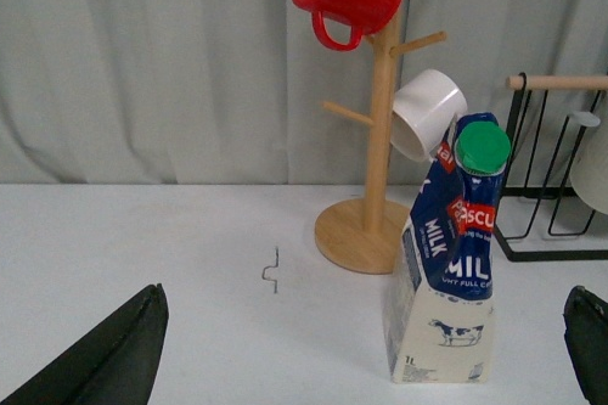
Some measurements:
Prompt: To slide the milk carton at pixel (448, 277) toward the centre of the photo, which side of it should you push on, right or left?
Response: Right.

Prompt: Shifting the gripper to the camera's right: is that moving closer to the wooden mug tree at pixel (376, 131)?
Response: Yes.

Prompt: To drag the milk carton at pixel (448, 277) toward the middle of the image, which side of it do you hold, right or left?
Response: Left.

